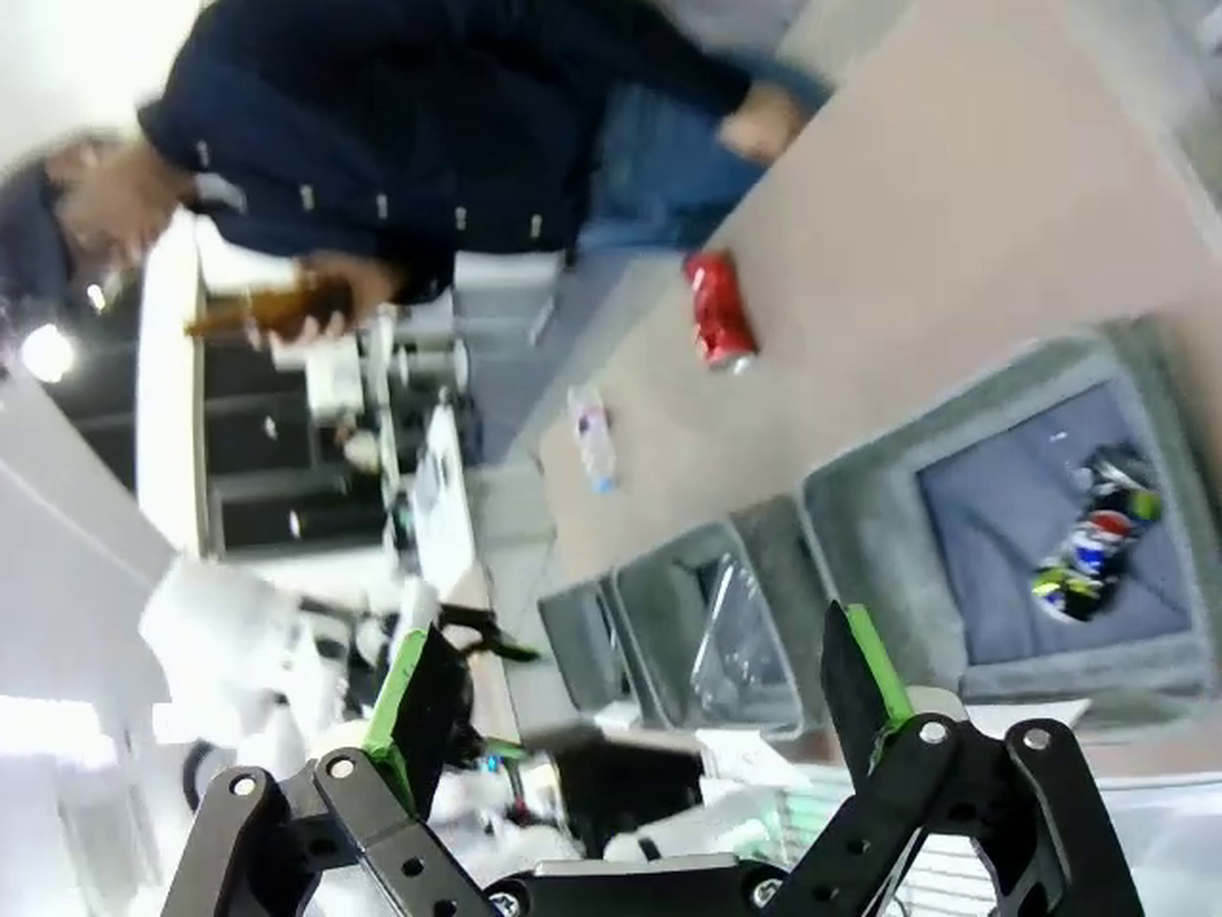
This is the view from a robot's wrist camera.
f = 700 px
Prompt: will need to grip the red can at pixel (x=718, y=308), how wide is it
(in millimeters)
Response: 55

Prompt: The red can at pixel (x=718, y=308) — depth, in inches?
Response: 27.8

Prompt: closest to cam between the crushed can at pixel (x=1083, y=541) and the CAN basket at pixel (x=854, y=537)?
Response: crushed can

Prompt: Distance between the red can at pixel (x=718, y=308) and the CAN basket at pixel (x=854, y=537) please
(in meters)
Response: 0.297

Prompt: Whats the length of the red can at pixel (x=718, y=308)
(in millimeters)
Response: 131

